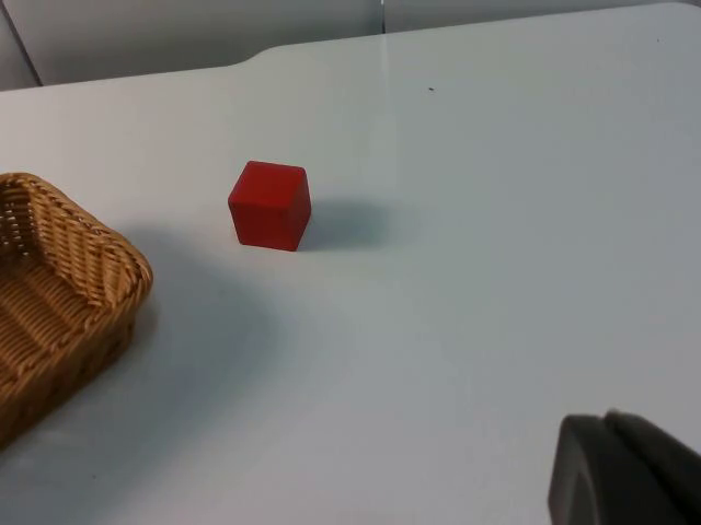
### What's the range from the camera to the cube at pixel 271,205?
49.9cm.

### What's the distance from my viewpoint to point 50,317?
50.2cm.

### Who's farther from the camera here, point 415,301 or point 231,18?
Point 231,18.

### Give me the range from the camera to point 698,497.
9.2cm.

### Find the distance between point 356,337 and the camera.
47.7cm.

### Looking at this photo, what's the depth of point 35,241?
53.6cm.

